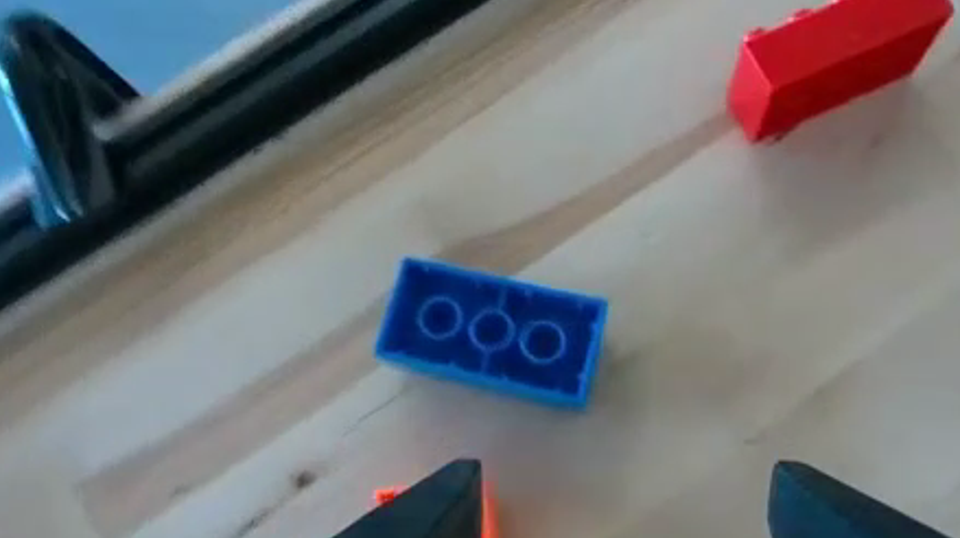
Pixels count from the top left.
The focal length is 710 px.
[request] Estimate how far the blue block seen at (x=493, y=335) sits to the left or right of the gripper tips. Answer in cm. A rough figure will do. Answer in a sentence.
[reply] Compared with the fingertips, the blue block seen at (x=493, y=335) sits off to the side by 3 centimeters to the left.
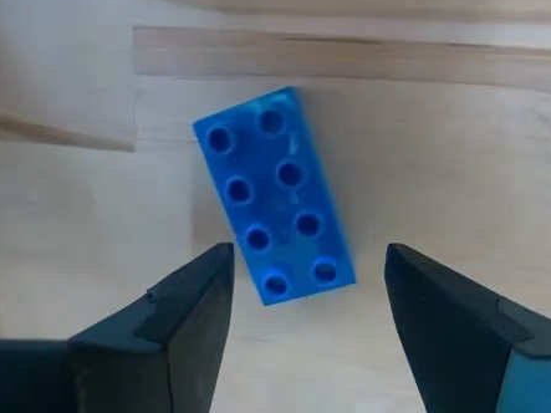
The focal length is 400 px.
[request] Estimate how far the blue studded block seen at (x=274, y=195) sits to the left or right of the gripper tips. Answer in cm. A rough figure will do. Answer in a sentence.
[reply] Compared with the fingertips, the blue studded block seen at (x=274, y=195) sits off to the side by 1 centimeter to the left.
